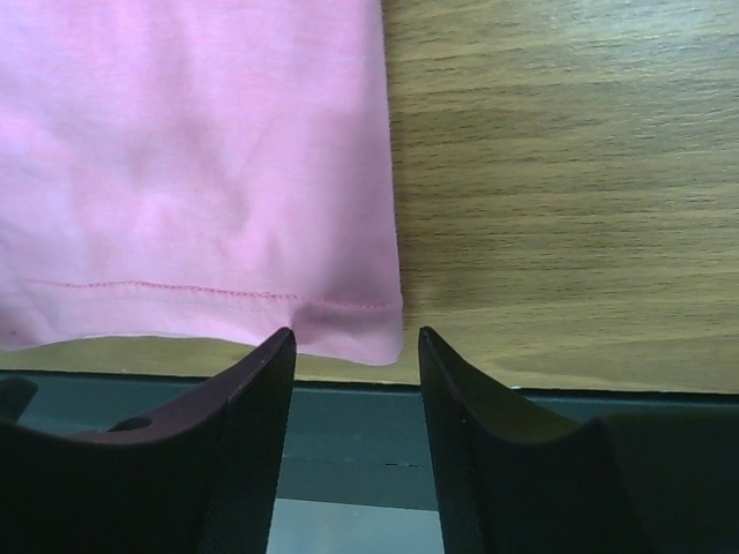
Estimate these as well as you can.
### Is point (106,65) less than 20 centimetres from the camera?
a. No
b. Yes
b.

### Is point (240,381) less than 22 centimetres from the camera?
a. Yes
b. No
a.

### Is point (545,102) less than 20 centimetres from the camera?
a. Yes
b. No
a.

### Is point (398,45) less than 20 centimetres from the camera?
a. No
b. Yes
b.

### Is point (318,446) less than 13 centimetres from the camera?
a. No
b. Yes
a.

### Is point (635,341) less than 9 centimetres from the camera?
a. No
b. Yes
a.

